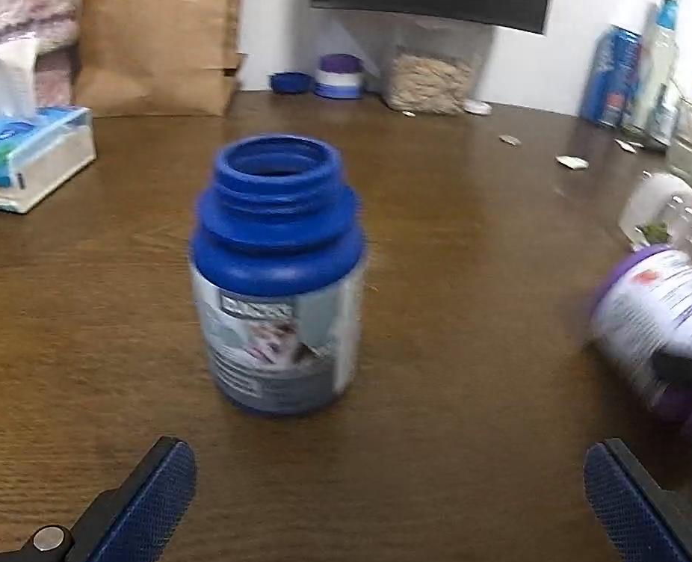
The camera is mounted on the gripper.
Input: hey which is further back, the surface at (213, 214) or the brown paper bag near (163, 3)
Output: The brown paper bag near (163, 3)
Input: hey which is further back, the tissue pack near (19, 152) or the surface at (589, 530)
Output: The tissue pack near (19, 152)
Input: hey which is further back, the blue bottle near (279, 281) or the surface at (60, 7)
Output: The surface at (60, 7)
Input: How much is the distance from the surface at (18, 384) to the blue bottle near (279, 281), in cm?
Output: 15.2 cm
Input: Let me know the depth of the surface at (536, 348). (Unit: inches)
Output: 8.7 in
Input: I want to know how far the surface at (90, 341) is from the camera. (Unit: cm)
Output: 20.3 cm
